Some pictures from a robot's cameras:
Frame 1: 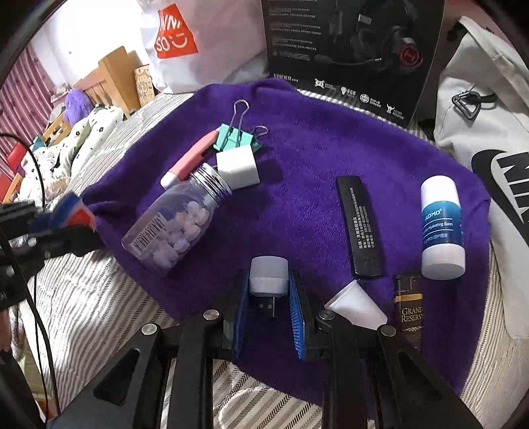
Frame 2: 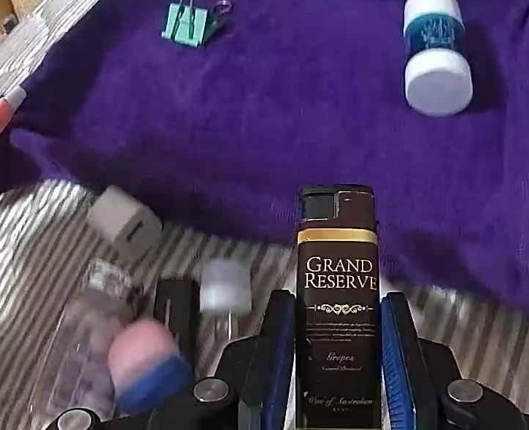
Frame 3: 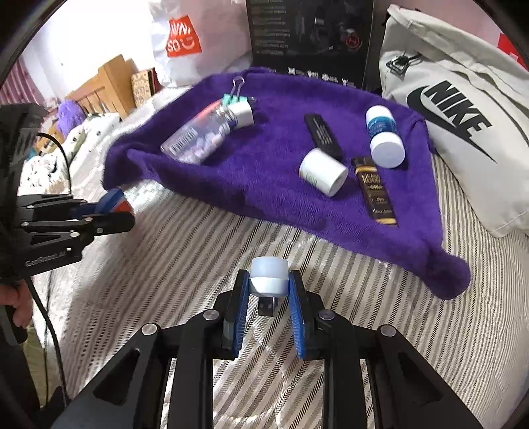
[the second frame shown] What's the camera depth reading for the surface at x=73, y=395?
Somewhere near 17.8 cm.
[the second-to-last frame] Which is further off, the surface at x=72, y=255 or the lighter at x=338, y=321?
Looks like the surface at x=72, y=255.
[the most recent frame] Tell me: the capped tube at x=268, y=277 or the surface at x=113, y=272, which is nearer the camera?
The closer one is the capped tube at x=268, y=277.
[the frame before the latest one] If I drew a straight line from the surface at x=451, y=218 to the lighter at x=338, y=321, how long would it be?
~10.7 cm
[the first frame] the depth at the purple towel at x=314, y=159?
Roughly 17.2 cm from the viewpoint.
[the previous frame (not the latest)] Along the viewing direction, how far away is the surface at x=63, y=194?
It's 27.9 cm away.
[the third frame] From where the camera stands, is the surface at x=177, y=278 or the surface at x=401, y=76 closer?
The surface at x=177, y=278 is closer to the camera.
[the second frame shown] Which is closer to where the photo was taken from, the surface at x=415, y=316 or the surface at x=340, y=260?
The surface at x=340, y=260, I think.
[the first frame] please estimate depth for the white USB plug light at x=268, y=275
It's roughly 10.9 cm from the lens.
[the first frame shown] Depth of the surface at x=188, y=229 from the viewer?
It's about 12.4 cm away.
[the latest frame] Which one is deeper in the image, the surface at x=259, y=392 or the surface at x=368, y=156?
I think the surface at x=368, y=156.
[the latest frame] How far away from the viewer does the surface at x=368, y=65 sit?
Around 22.3 cm.
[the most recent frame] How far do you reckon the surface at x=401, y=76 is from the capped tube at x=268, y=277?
About 31.7 cm.
